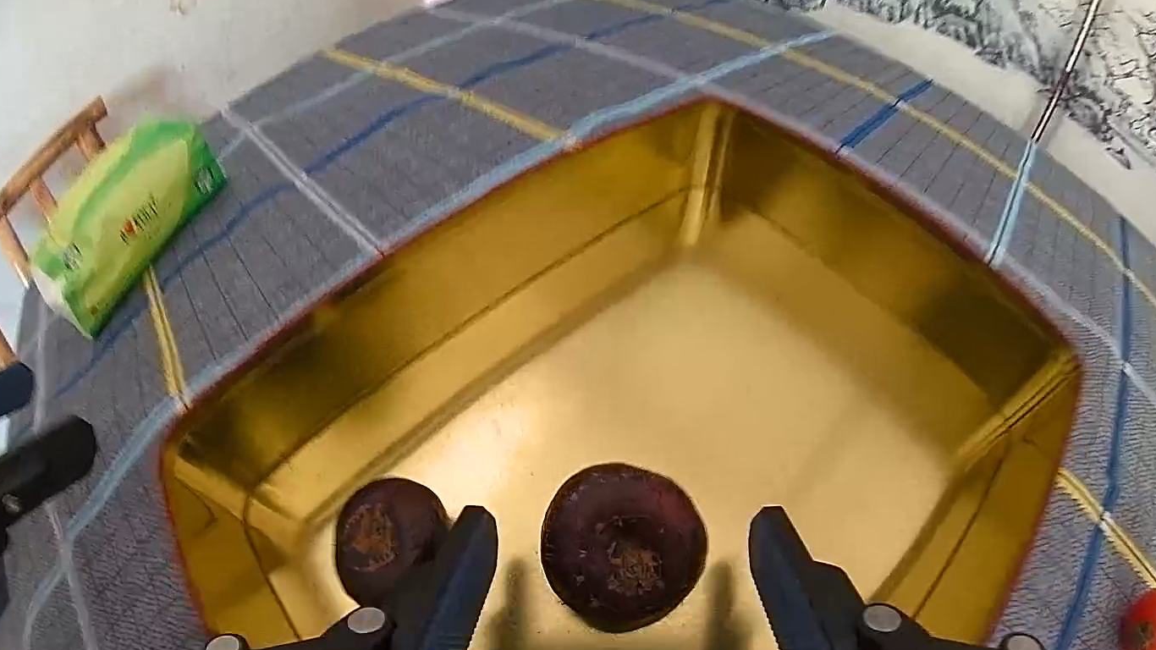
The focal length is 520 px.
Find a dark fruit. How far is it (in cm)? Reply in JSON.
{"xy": [622, 539], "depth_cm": 11.8}
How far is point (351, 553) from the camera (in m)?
0.12
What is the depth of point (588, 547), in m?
0.12
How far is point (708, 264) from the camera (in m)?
0.20
